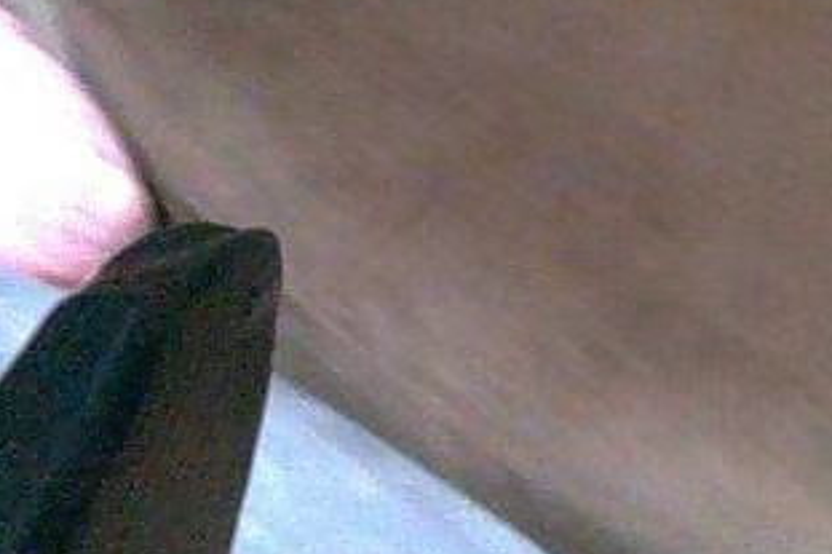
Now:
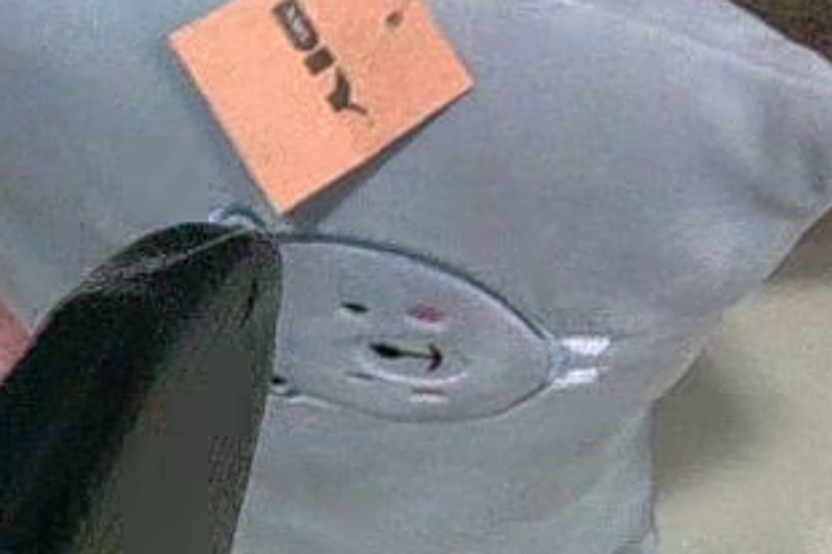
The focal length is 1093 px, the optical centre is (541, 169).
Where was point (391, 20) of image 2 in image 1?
out of view
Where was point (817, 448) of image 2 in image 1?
out of view
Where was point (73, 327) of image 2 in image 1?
on the gripper
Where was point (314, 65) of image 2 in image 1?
out of view
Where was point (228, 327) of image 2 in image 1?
on the gripper
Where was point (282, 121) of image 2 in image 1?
out of view
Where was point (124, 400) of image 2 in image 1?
on the gripper
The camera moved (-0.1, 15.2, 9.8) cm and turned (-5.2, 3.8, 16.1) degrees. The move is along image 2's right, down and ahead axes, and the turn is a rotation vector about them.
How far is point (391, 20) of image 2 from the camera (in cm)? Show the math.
Match in image 1: out of view, so can't triangulate
Estimated depth ≈ 21.5 cm
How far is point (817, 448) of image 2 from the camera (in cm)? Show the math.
Match in image 1: out of view, so can't triangulate
Estimated depth ≈ 56.3 cm
